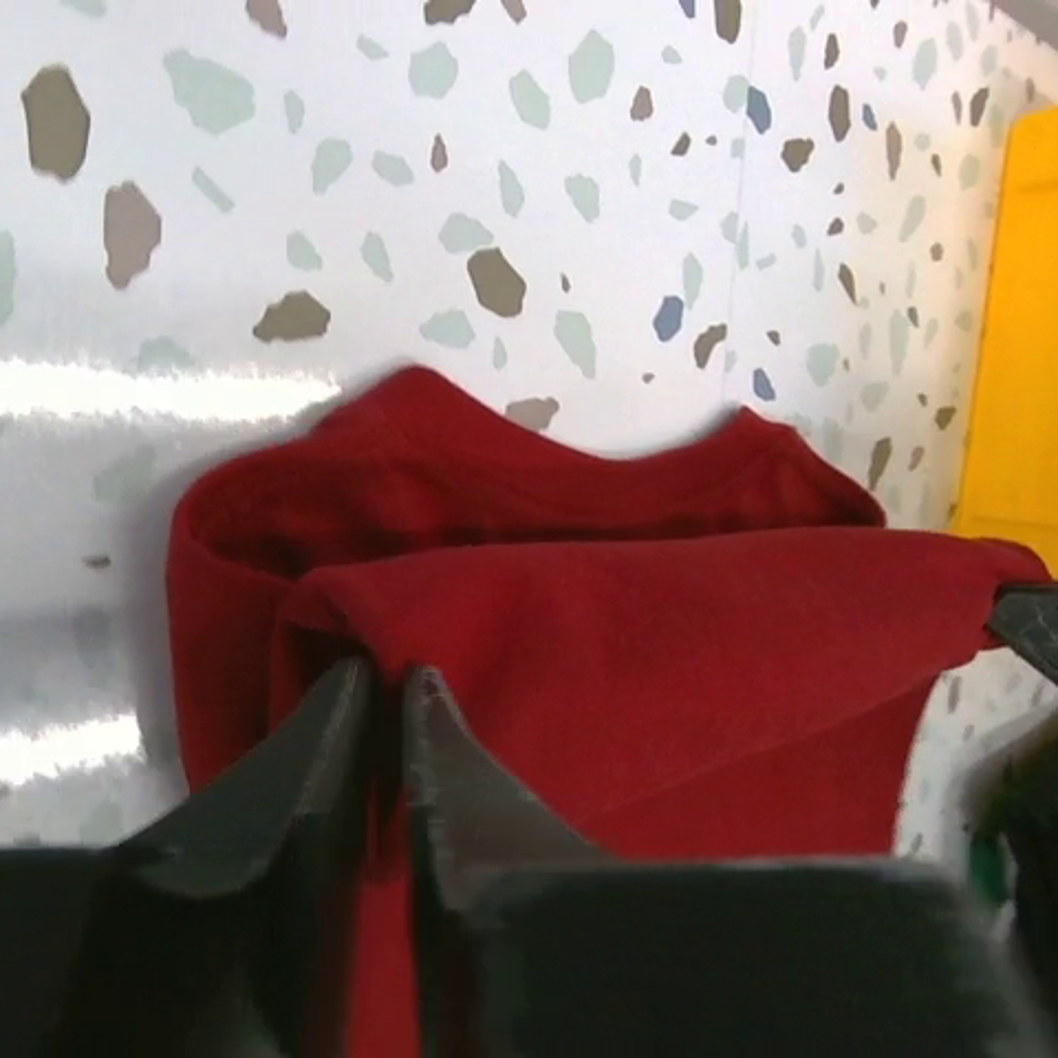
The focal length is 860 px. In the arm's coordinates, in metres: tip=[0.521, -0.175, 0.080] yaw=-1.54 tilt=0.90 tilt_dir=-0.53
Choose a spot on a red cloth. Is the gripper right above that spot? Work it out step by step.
Red cloth: pixel (695, 640)
Spot straight below the gripper: (322, 650)
Error right in the picture ≈ 0.079 m
Error up in the picture ≈ -0.002 m
Picture right, in the arm's axes = (cos(yaw), sin(yaw)) = (cos(-1.54), sin(-1.54)) = (0.031, -1.000)
Picture up, in the arm's axes = (-sin(yaw), cos(yaw)) = (1.000, 0.031)
Move = error right × picture right + error up × picture up = 0.079 × (0.031, -1.000) + (-0.002) × (1.000, 0.031) = (0.000, -0.079) m
New position = tip + move = (0.521, -0.175) + (0.000, -0.079) = (0.521, -0.254) m
Distance to move = √(0.000² + (-0.079)²) = 0.079 m
Lined up (within 0.02 m)? 0.079 ≥ 0.02, so no
